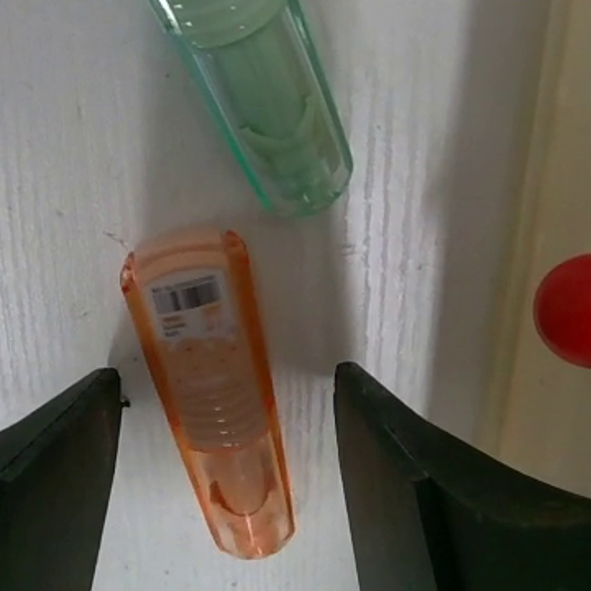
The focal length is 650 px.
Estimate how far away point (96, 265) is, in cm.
14.1
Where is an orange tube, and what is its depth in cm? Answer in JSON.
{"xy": [207, 389], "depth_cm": 13.1}
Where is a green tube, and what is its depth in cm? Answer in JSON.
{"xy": [245, 59], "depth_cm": 11.8}
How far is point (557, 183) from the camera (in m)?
0.131
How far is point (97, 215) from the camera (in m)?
0.137
